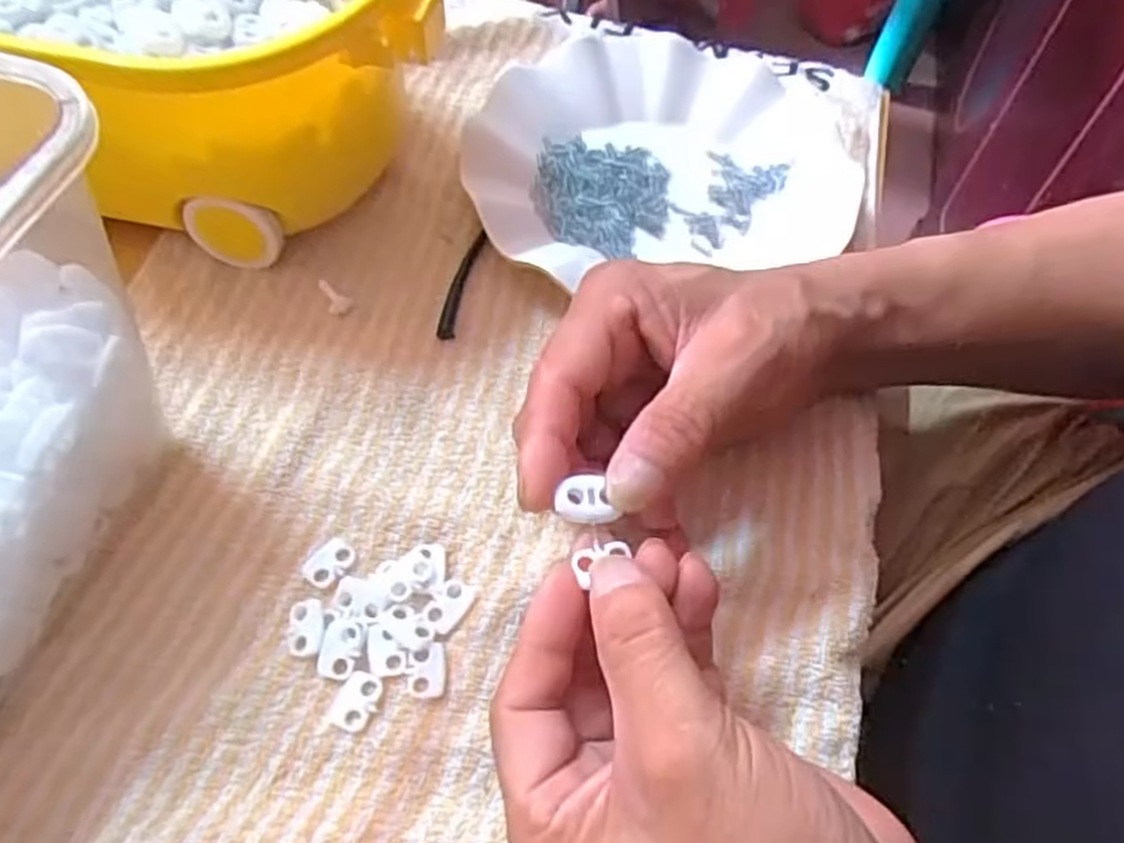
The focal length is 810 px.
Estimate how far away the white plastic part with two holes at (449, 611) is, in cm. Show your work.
Opposite edges: (472, 586), (435, 634)
True span: about 2.1 cm
Span in the image = sqrt((472 - 435)^2 + (634 - 586)^2) = 61 px
Distance = focal length * true span / span in the image = 810 * 2.1 / 61 = 27.9 cm
